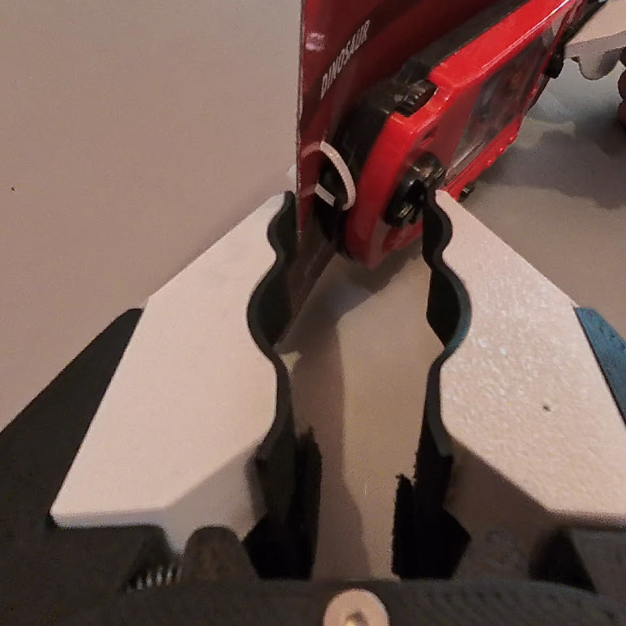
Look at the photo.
Operator: Distance, the spot at pixel (112,175) to the red handheld toy at (454,110)? Use a full sentence.
Robot: As the crow flies, the spot at pixel (112,175) to the red handheld toy at (454,110) is 12.3 centimetres.
Operator: how far away is the red handheld toy at (454,110) from the camera in this shot
Use a full sentence.
Robot: In this image, the depth of the red handheld toy at (454,110) is roughly 14.0 centimetres.
Operator: Depth-wise, the spot at pixel (591,104) or the spot at pixel (305,179): which comes first? Use a full sentence.
Robot: Of the spot at pixel (591,104) and the spot at pixel (305,179), the shallower in depth is the spot at pixel (305,179).
